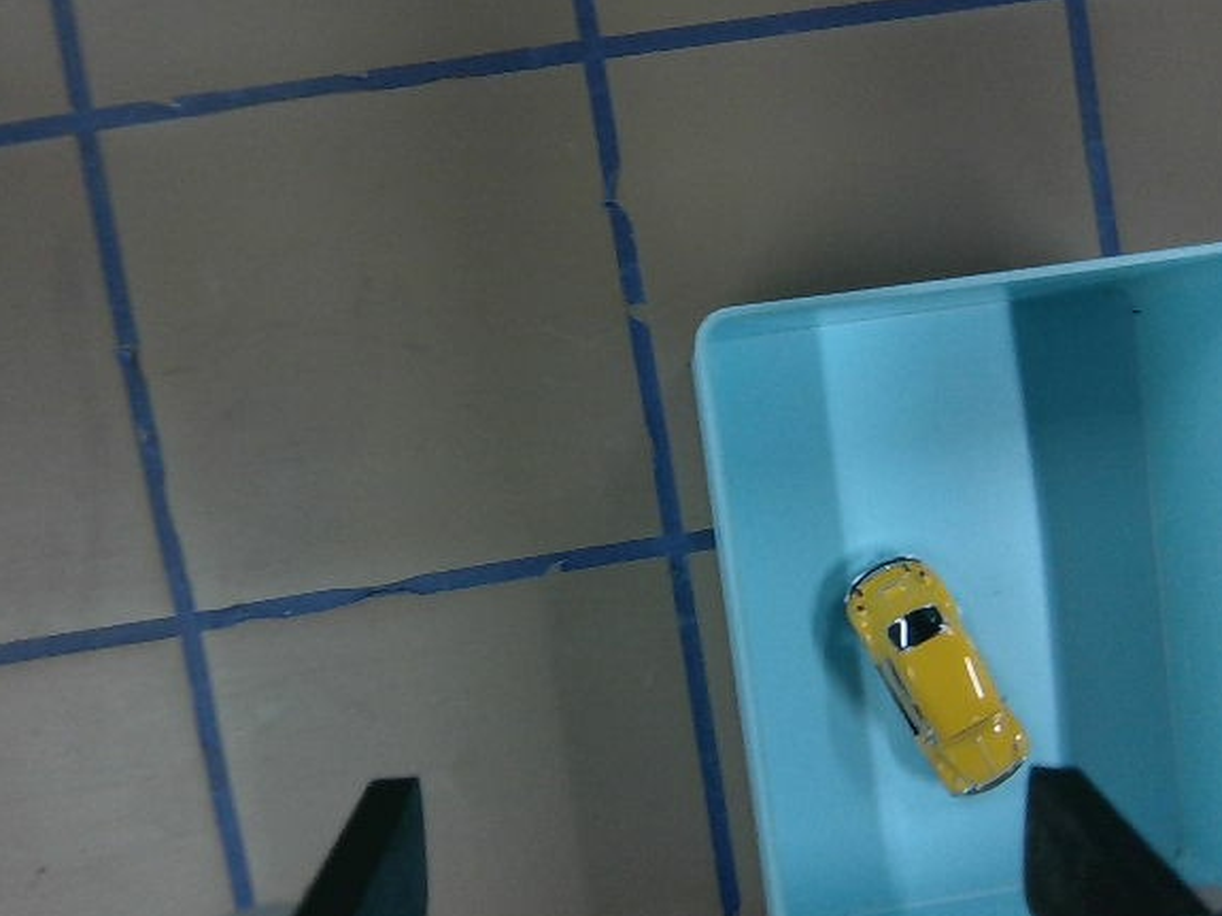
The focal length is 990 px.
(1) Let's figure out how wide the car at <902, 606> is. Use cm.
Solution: Around 4 centimeters.
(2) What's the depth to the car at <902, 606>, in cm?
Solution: Around 46 centimeters.
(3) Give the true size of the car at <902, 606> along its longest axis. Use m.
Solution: Around 0.12 meters.
